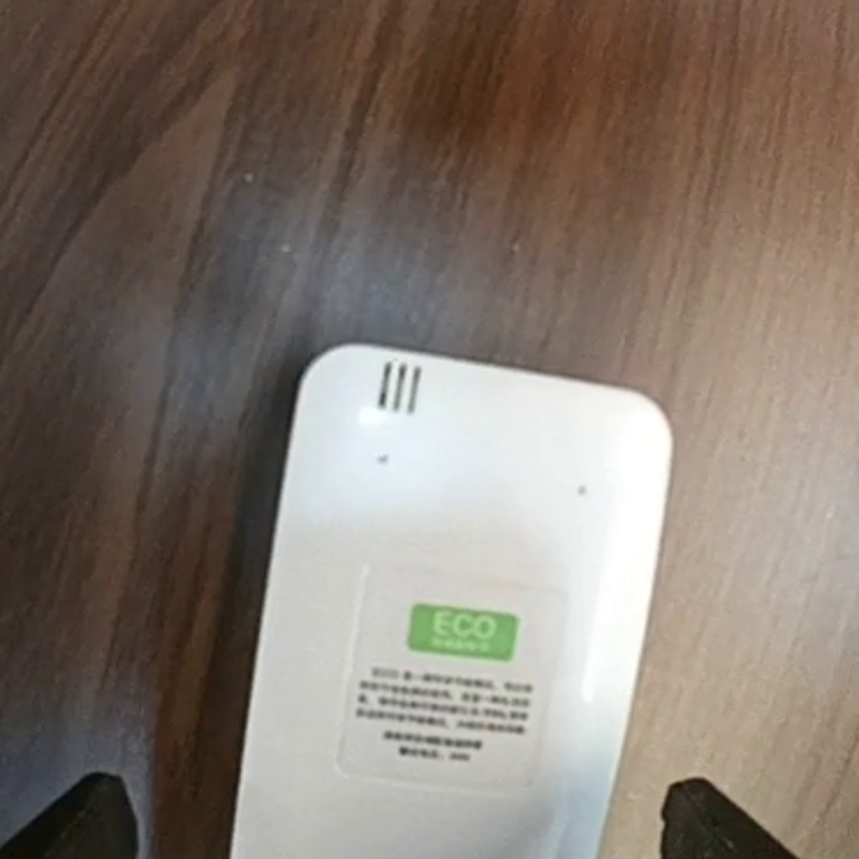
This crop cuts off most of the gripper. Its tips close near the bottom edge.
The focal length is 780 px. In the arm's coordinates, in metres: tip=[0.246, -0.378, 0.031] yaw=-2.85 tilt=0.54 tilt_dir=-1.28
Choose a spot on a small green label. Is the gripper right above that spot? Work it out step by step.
Small green label: pixel (452, 630)
Where the gripper would land: (395, 803)
Offset right in the image ≈ 0.007 m
Offset up in the image ≈ 0.025 m
Image right, in the arm's axes = (cos(yaw), sin(yaw)) = (cos(-2.85), sin(-2.85)) = (-0.958, -0.287)
Image up, in the arm's axes = (-sin(yaw), cos(yaw)) = (0.287, -0.958)
Move = offset right * image right + offset up * image up = 0.007 * (-0.958, -0.287) + 0.025 * (0.287, -0.958) = (0.000, -0.026) m
Target = tip + move = (0.246, -0.378) + (0.000, -0.026) = (0.246, -0.404) m
Length of the move = sqrt(0.000^2 + (-0.026)^2) = 0.026 m
Lined up (within 0.02 m)? 0.026 >= 0.02, so no
